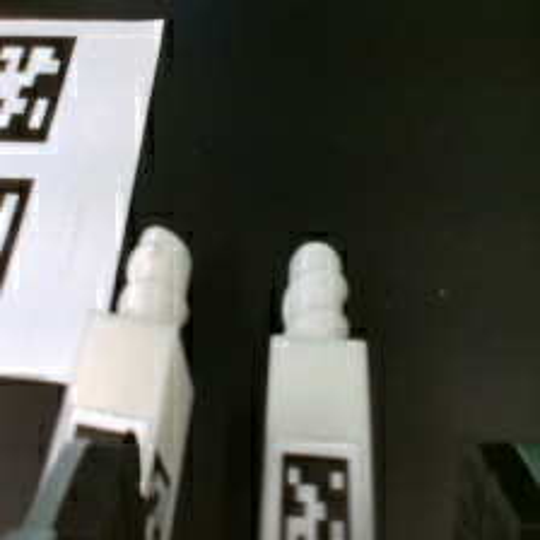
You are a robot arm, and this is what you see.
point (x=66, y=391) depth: 150 mm
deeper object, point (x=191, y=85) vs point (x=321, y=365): point (x=191, y=85)
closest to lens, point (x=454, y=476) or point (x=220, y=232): point (x=454, y=476)
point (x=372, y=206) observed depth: 176 mm
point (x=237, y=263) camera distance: 168 mm
